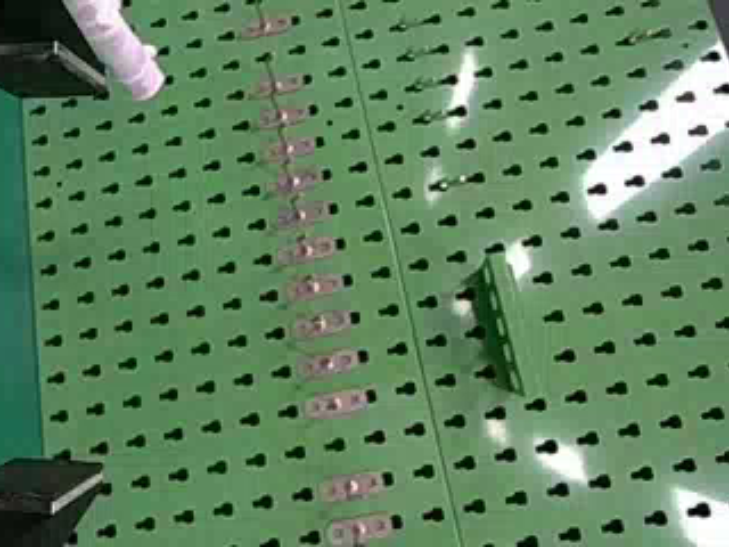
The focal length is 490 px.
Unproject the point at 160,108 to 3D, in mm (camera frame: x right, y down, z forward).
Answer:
(-296, -240, 701)

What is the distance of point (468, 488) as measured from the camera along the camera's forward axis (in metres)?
0.585

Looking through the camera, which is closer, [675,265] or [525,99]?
[675,265]

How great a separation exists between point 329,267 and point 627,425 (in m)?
0.408

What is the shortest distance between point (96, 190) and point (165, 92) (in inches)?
6.82

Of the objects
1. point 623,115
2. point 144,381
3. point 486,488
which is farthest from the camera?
point 623,115

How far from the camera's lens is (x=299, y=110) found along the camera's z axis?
2.264 ft

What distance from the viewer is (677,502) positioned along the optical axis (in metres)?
0.575

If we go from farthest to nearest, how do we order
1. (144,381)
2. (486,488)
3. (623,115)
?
1. (623,115)
2. (144,381)
3. (486,488)

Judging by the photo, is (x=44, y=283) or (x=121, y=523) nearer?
(x=121, y=523)

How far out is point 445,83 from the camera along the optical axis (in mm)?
708

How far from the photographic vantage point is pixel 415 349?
2.032ft

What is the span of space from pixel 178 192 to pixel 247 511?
428 millimetres

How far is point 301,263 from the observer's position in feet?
2.121

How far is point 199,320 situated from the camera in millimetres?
636

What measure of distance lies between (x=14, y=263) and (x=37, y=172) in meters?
0.146

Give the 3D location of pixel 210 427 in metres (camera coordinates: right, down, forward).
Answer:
(-0.201, 0.201, 0.630)

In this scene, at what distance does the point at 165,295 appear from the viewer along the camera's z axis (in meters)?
0.645

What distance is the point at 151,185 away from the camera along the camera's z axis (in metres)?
0.677

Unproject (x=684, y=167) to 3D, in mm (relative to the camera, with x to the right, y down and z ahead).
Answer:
(415, -138, 653)

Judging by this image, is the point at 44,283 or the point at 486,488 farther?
the point at 44,283

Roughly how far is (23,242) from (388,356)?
0.524 m

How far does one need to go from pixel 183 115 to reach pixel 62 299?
0.307m
